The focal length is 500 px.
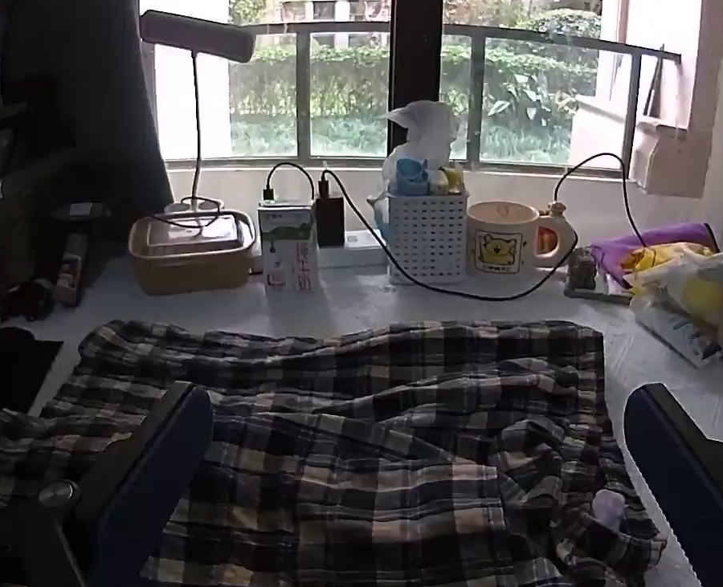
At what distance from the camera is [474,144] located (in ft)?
6.82

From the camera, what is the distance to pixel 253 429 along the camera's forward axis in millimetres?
321

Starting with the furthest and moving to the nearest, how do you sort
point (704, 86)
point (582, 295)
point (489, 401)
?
point (704, 86) → point (582, 295) → point (489, 401)

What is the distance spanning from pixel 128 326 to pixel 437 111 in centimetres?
47.0

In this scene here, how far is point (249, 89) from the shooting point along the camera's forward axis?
2037mm

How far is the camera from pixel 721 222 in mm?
1876

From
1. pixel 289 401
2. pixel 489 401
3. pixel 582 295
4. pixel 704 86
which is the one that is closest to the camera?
pixel 489 401

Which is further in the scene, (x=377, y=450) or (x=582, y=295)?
(x=582, y=295)

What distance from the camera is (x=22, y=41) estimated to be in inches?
23.25

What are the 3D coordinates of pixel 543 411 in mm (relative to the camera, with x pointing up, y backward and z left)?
(-94, -358, -139)

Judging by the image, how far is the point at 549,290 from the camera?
0.58 metres

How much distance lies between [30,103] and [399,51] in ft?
1.81

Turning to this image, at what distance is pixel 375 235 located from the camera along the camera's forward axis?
26.29 inches

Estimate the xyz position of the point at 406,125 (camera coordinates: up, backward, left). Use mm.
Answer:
(225, -637, -59)

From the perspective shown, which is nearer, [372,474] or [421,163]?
[372,474]

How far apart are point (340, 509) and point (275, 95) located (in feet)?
6.76

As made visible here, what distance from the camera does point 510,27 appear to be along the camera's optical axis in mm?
1819

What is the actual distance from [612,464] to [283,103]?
2060mm

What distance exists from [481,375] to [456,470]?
0.11 m

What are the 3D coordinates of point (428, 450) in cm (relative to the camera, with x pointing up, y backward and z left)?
(-10.5, -31.6, -4.3)

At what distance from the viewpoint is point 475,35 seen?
184.3 cm

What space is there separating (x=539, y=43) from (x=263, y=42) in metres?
1.21

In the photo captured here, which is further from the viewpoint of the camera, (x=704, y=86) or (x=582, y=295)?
(x=704, y=86)
